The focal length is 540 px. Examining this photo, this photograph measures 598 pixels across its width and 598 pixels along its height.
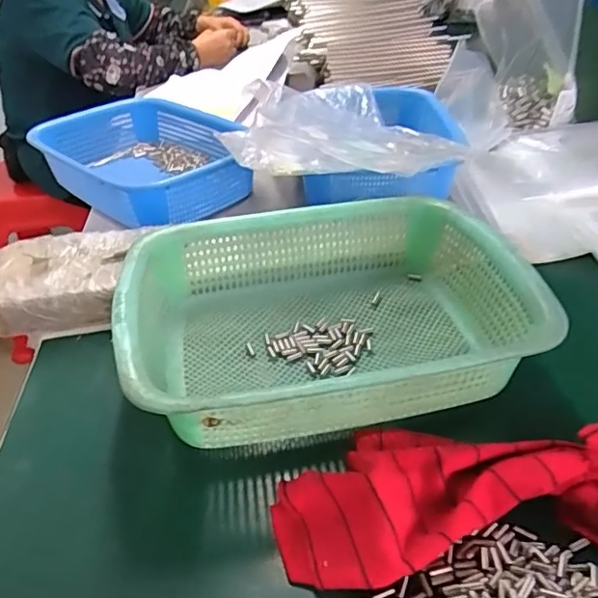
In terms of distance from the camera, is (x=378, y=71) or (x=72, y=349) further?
(x=378, y=71)

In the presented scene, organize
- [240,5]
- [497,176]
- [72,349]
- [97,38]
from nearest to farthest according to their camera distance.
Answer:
[72,349] → [497,176] → [97,38] → [240,5]

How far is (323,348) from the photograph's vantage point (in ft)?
1.468

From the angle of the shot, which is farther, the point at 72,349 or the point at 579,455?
the point at 72,349

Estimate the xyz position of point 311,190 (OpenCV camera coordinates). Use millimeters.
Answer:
(14, -126, 627)

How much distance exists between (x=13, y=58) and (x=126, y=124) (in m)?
0.529

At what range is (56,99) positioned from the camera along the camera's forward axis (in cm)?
110.5

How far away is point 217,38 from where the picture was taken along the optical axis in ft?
3.843

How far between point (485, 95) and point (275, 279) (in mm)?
507

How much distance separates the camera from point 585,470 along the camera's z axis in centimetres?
31.6

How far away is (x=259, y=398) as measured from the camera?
307mm

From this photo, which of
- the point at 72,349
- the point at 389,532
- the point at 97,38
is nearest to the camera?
the point at 389,532

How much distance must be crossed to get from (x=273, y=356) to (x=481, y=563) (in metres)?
0.215

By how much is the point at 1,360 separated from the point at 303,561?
6.000ft

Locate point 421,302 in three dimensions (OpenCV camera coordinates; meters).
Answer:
(0.110, 0.003, 0.483)

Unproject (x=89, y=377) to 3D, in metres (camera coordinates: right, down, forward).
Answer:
(-0.172, 0.064, 0.442)

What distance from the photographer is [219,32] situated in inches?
46.07

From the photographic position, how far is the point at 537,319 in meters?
0.366

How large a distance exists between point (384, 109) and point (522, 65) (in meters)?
0.209

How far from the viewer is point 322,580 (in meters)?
0.297

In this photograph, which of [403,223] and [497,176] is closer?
[403,223]

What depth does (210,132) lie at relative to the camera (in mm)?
717

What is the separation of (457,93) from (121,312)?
66.0 centimetres
